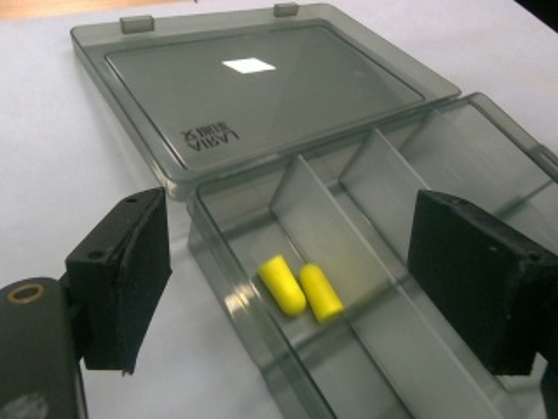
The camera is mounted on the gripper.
closer to camera (point x=333, y=341 vs point x=194, y=74): Point x=333, y=341
range to point x=295, y=372: 11 cm
point x=42, y=210 → point x=333, y=341 length: 14 cm
